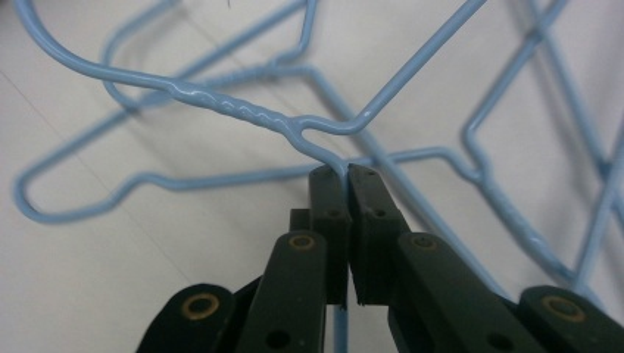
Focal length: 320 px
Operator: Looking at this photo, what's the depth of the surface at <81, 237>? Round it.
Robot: That's 16 cm.
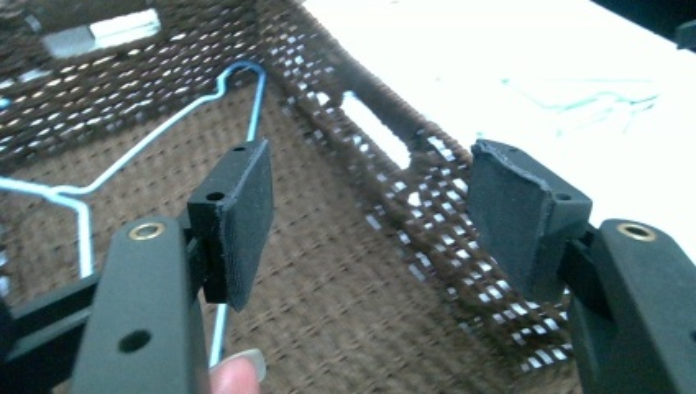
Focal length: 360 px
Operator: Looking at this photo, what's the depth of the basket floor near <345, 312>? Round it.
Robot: That's 25 cm.
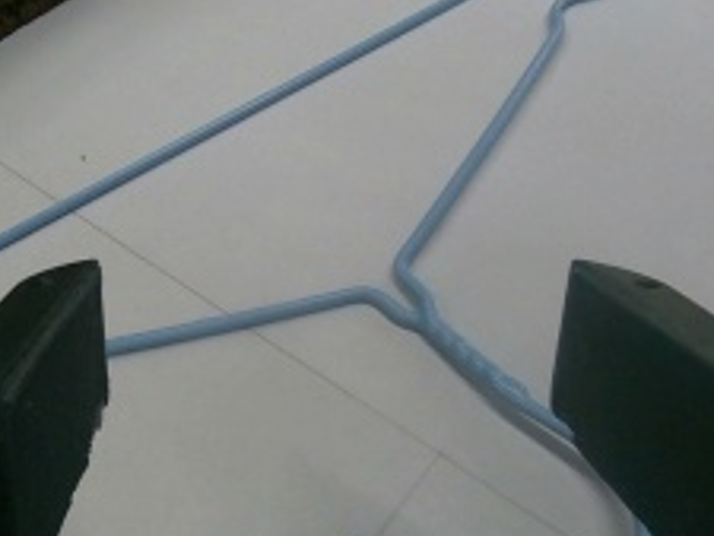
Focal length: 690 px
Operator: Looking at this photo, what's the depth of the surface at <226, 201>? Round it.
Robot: That's 23 cm.
